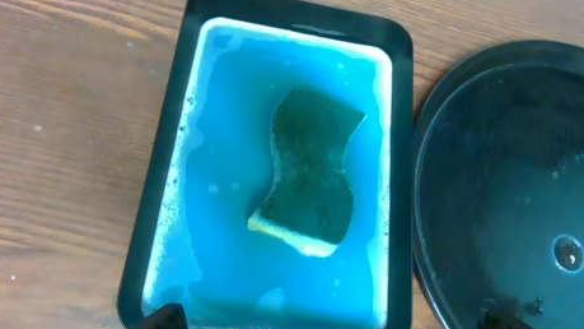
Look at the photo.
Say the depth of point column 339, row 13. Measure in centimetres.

Approximately 35.5 centimetres.

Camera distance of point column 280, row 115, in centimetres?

About 32.2 centimetres.

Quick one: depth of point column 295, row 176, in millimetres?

About 306 millimetres.

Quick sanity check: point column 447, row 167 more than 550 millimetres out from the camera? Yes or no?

No

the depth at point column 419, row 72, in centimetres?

I'd estimate 38.8 centimetres.

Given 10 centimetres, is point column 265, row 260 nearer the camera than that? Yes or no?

No

